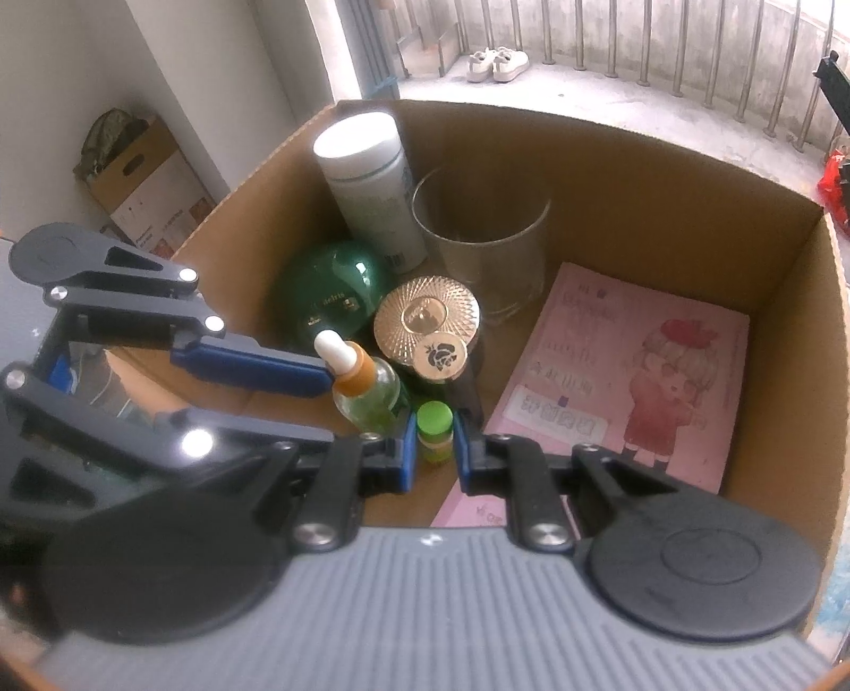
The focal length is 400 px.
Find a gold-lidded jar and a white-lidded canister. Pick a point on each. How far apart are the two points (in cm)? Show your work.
Gold-lidded jar: pixel (428, 314), depth ≈ 20.6 cm
White-lidded canister: pixel (367, 181), depth ≈ 21.9 cm
Gap in the image plane ≈ 8.8 cm
Depth gap = 21.9 - 20.6 = 1.3 cm
Straight-line distance = sqrt(gap in the image plane^2 + depth gap^2) = sqrt(8.8^2 + 1.3^2) = 8.9 cm
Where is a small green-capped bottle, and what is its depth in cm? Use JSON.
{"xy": [434, 431], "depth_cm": 13.3}
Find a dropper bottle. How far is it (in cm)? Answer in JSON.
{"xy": [367, 388], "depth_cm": 17.0}
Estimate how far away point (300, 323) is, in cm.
23.1
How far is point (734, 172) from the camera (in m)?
0.14
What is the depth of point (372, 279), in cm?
23.7
